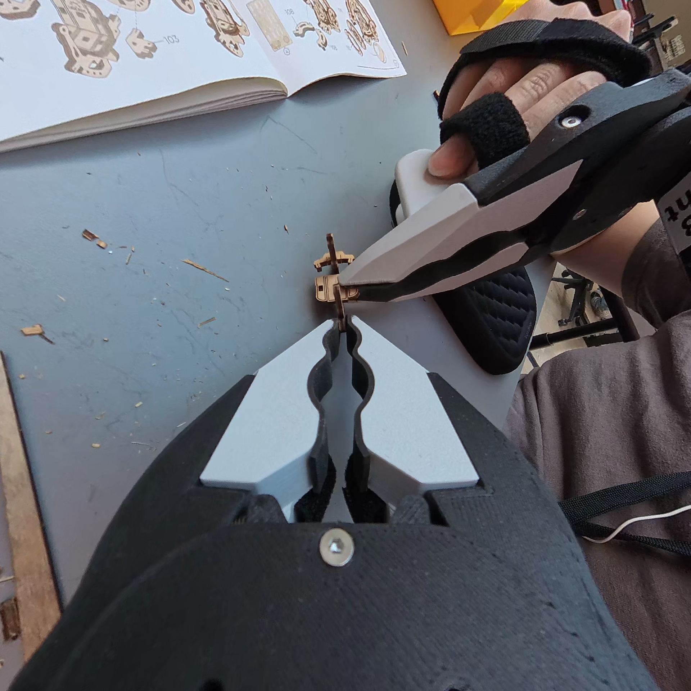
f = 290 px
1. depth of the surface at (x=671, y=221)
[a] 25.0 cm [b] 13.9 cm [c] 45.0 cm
b
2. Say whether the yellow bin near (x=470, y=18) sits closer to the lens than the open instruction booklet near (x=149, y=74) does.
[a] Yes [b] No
b
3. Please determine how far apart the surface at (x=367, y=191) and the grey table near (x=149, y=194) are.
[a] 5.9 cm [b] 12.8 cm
b
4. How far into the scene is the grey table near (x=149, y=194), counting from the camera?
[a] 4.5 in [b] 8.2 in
a
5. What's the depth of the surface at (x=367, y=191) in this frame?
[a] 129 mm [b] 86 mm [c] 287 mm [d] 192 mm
d
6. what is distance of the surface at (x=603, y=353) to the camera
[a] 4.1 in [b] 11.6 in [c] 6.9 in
b
